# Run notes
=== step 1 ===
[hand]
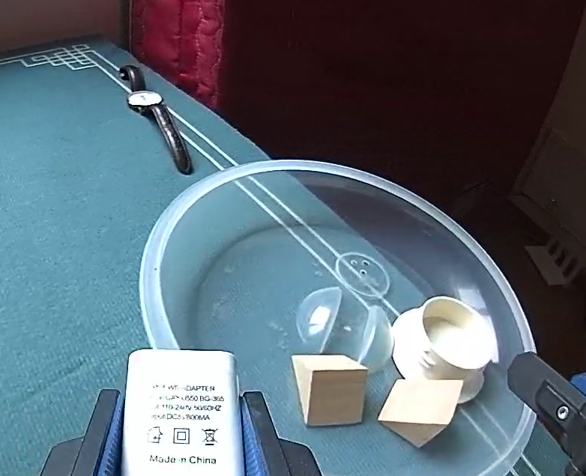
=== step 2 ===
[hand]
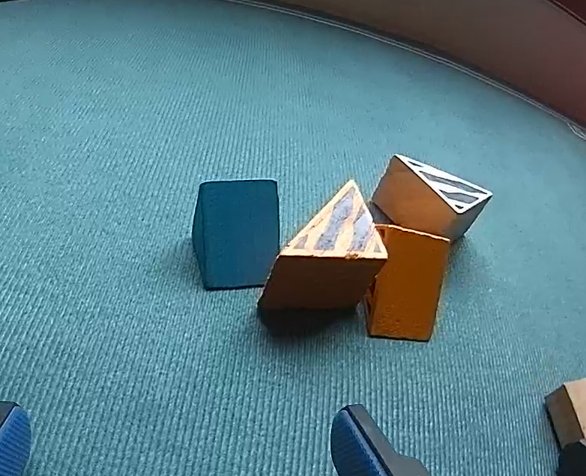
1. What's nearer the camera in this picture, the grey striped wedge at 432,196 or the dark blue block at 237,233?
Comparing how far the grey striped wedge at 432,196 and the dark blue block at 237,233 are from the camera, the nearer is the dark blue block.
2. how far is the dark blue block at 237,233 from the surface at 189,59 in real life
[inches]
Going straight from the surface at 189,59 to the dark blue block at 237,233 covers 6.8 inches.
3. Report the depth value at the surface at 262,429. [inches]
Along the camera's viewing axis, the surface at 262,429 is 5.2 inches out.
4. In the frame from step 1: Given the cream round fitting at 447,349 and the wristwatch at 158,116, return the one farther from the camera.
Of the cream round fitting at 447,349 and the wristwatch at 158,116, the one sitting further away is the wristwatch.
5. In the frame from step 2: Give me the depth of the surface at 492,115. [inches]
The estimated depth of the surface at 492,115 from the camera is 15.3 inches.
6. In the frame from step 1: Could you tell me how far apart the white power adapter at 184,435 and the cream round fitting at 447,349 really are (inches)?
The vector from the white power adapter at 184,435 to the cream round fitting at 447,349 has a length of 7.6 inches.
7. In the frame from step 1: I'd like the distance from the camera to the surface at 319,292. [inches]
From the lens, the surface at 319,292 is about 10.6 inches away.
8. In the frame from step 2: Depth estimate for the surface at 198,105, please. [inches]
The range from the camera to the surface at 198,105 is 9.7 inches.
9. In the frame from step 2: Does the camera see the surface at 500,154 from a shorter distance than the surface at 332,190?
No
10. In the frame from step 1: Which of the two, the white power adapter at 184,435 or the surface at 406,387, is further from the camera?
Depth comparison of the white power adapter at 184,435 and the surface at 406,387: the farther is the surface at 406,387.
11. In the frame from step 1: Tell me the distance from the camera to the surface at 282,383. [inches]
The surface at 282,383 appears at a camera distance of 8.6 inches.
